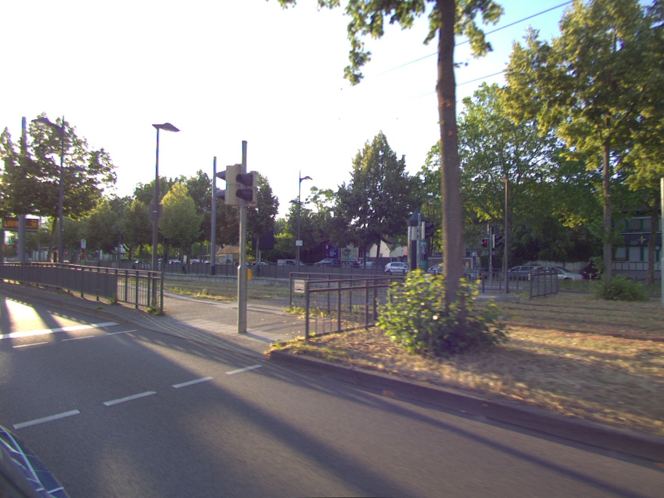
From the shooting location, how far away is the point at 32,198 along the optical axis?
711 inches

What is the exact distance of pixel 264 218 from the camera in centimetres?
2679

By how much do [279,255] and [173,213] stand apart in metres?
44.2

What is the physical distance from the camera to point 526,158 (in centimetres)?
3152

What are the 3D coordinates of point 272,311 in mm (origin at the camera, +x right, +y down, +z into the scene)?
(-1543, 1603, 11031)

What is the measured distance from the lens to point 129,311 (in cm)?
1027

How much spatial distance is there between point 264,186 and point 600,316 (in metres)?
21.2

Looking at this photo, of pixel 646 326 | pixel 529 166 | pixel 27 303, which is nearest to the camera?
pixel 646 326

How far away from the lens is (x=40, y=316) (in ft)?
35.8

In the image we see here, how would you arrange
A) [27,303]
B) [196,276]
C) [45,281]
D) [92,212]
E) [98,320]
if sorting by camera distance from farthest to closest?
[196,276]
[92,212]
[45,281]
[27,303]
[98,320]

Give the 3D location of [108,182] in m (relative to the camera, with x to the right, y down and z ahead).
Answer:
(-10.55, -3.05, 20.11)

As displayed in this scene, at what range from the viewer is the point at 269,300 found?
13712mm

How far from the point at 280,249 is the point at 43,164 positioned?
48.0 meters

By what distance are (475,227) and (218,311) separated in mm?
44577

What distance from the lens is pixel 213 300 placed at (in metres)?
13.6

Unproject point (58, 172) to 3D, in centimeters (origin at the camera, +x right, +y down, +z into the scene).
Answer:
(-1206, -331, 1886)

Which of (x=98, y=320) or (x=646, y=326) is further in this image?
(x=98, y=320)

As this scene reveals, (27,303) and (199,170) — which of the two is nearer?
(27,303)

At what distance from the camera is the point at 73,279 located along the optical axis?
1416 cm

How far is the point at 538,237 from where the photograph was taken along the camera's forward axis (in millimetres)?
38407

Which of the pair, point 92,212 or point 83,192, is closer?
point 83,192

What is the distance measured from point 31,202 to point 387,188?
2234 cm

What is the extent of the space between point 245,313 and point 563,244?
119 ft
